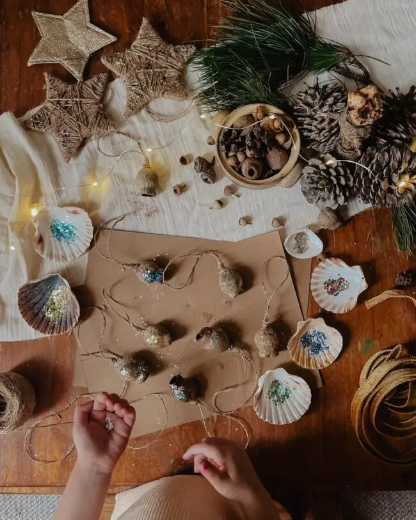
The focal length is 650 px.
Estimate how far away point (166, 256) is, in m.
0.921
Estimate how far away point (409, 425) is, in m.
0.872
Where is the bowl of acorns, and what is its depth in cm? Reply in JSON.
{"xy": [258, 147], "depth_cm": 84.2}
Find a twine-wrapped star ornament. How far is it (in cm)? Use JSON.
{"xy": [150, 69], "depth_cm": 91.3}
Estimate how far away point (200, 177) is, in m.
0.915
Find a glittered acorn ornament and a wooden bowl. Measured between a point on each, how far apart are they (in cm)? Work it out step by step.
Glittered acorn ornament: pixel (267, 327), depth ≈ 88.0 cm
Wooden bowl: pixel (274, 180), depth ≈ 84.1 cm
Gap across the image ≈ 19.6 cm
Depth gap = 88.0 − 84.1 = 3.9 cm
Total distance = √(gap across the image² + depth gap²) = √(19.6² + 3.9²) = 20.0 cm
